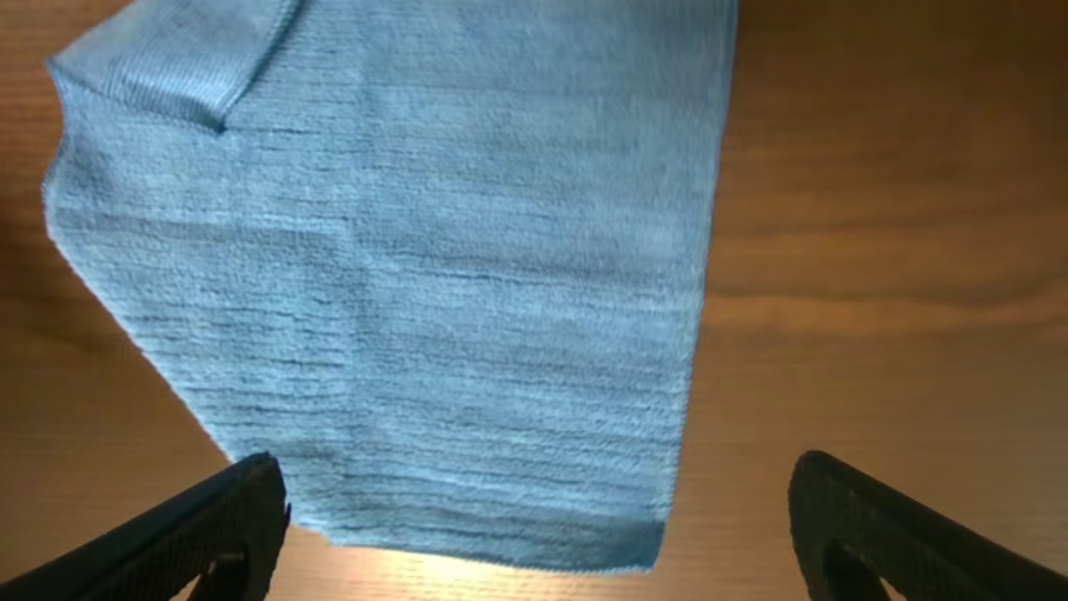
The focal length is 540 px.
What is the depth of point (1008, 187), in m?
0.21
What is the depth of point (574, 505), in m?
0.25
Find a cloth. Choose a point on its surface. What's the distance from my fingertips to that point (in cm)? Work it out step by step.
Where the fingertips would meet: at (528, 497), depth ≈ 9.5 cm
Cloth: at (379, 189), depth ≈ 24.1 cm
Ahead = object depth − fingertip depth = 24.1 − 9.5 = 14.6 cm
Right of the fingertips ≈ -6.6 cm
Down from the fingertips ≈ -8.3 cm
Straight-line distance = √(ahead² + right² + down²) = √(14.6² + (-6.6)² + (-8.3)²) = 18.0 cm
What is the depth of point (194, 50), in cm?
24.4
